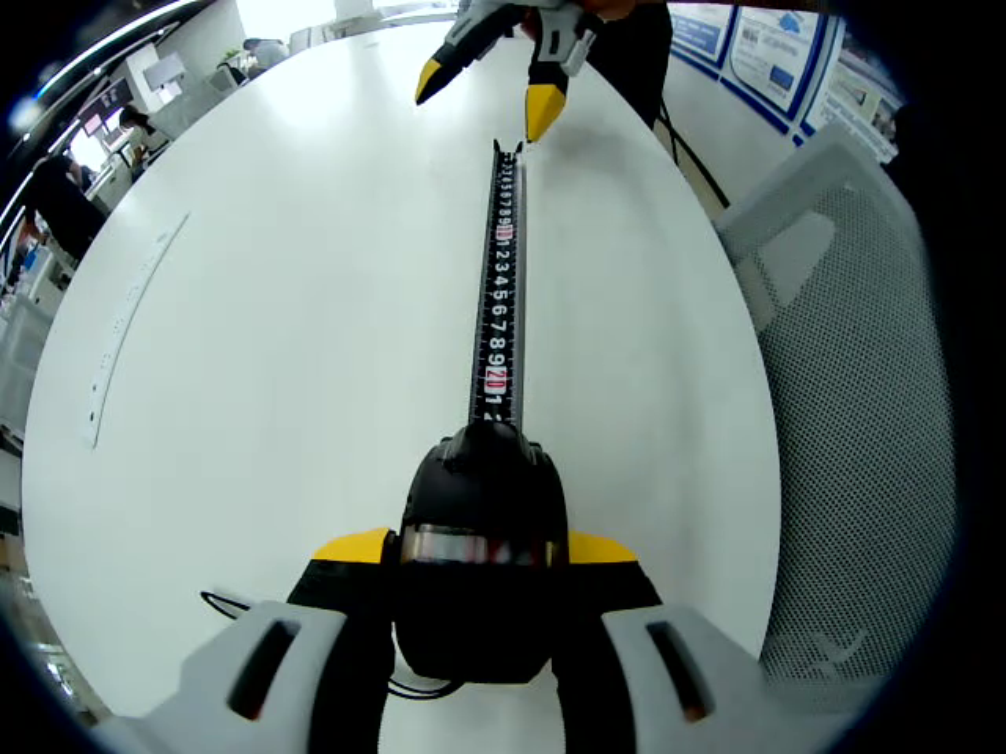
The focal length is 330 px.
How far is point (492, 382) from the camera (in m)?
0.160
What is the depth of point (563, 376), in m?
0.170
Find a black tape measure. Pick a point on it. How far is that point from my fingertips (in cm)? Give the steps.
Where the fingertips would meet: pixel (497, 539), depth ≈ 11.6 cm
Black tape measure: pixel (497, 362), depth ≈ 16.3 cm
Forward = object depth - fingertip depth = 16.3 - 11.6 = 4.7 cm
Right of the fingertips ≈ 0.1 cm
Down from the fingertips ≈ -6.9 cm
Total distance = √(forward² + right² + down²) = √(4.7² + 0.1² + (-6.9)²) = 8.3 cm
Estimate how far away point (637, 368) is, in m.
0.173
